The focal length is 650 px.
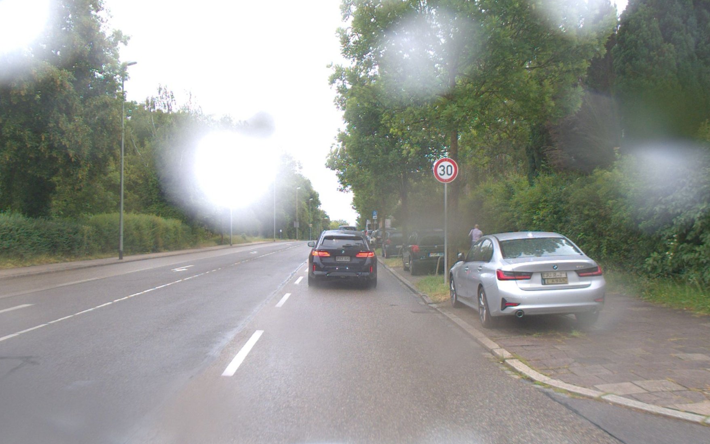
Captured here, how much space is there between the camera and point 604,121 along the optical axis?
20.4m

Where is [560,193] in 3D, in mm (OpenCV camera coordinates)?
(6575, -885, 21045)

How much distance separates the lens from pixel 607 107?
21.0m

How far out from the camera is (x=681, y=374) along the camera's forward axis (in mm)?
6886

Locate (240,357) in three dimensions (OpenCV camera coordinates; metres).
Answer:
(-1.37, 1.55, 7.80)

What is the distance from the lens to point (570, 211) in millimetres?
20623

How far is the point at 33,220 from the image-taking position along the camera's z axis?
98.6 ft

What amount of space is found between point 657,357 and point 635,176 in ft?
28.2

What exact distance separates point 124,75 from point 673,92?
26.3 metres

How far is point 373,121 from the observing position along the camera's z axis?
30.5m

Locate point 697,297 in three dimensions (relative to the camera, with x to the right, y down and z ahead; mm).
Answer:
(6099, 1281, 11683)

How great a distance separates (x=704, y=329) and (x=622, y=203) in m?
6.02

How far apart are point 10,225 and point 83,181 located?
373cm

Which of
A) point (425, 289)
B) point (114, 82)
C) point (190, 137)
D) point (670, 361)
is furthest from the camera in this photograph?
point (190, 137)

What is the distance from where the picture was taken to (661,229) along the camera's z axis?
13.7 m

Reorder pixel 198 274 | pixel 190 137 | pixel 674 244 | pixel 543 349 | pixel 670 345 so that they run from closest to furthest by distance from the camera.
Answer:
pixel 670 345
pixel 543 349
pixel 674 244
pixel 198 274
pixel 190 137

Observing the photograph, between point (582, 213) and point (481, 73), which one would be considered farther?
point (582, 213)

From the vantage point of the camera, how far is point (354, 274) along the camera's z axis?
1680 cm

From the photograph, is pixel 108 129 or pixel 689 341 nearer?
pixel 689 341

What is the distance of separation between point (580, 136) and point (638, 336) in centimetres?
1222

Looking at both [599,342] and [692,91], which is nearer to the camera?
[599,342]

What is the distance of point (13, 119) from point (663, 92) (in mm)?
24787

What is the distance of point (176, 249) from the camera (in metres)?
51.8
